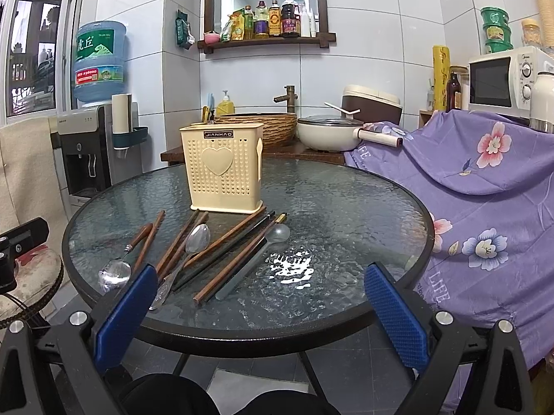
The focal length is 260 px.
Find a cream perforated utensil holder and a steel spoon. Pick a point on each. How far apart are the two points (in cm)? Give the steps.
Cream perforated utensil holder: pixel (223, 154), depth ~ 43.3 cm
Steel spoon: pixel (198, 239), depth ~ 34.1 cm
Offset in the image plane ~ 13.0 cm
Depth offset = 43.3 - 34.1 = 9.2 cm
Distance = sqrt(offset in the image plane**2 + depth offset**2) = sqrt(13.0**2 + 9.2**2) = 15.9 cm
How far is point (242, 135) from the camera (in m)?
0.417
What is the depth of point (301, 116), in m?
1.375
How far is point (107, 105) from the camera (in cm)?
90.2
